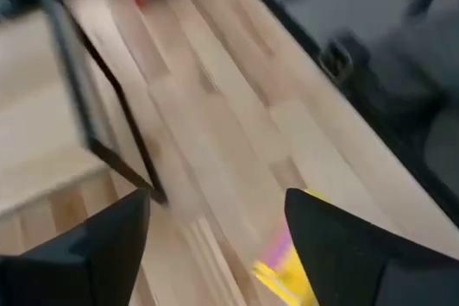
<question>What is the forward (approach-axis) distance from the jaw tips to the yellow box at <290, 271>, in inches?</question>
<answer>1.9</answer>
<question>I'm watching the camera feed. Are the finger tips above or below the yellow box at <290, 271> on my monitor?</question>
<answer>above</answer>
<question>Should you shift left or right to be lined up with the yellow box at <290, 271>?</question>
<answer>right</answer>
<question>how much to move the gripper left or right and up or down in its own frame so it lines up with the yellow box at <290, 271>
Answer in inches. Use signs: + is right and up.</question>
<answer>(2.0, -3.1)</answer>
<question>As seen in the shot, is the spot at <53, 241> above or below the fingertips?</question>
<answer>below</answer>
